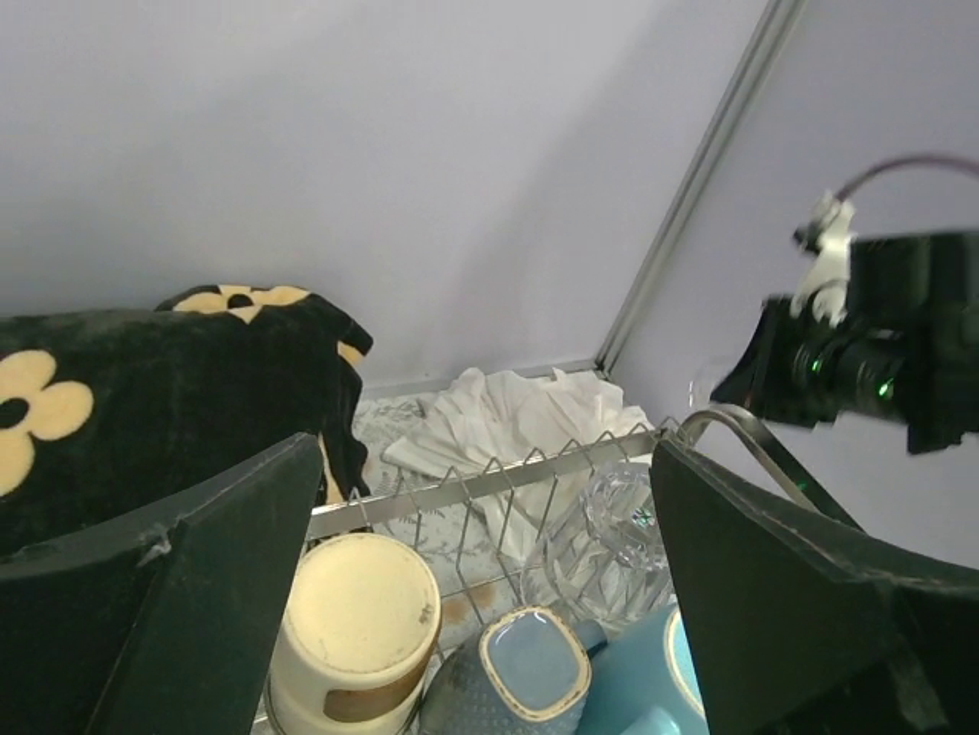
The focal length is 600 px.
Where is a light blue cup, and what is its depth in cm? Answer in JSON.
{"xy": [517, 680], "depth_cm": 22.8}
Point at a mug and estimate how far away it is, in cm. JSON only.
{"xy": [361, 620], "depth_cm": 23.2}
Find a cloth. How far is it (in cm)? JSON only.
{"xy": [505, 417], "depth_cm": 89.6}
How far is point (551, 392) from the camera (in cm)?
90.5
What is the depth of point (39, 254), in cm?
59.0
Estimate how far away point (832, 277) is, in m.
0.44
